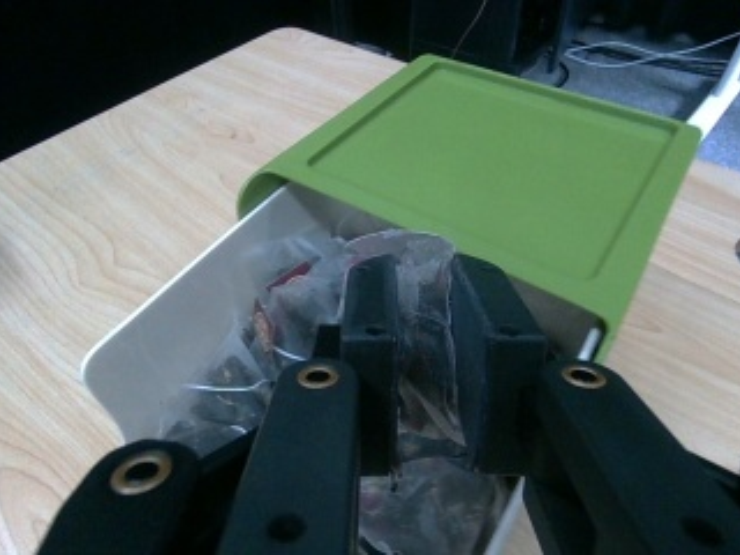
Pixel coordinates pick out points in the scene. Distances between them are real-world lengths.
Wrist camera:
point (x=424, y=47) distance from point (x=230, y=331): 1494 mm
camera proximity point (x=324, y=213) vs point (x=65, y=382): point (x=324, y=213)
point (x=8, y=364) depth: 296 mm
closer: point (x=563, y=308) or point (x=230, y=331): point (x=563, y=308)
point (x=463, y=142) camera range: 212 mm
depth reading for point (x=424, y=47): 1502 mm
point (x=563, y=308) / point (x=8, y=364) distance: 310 mm
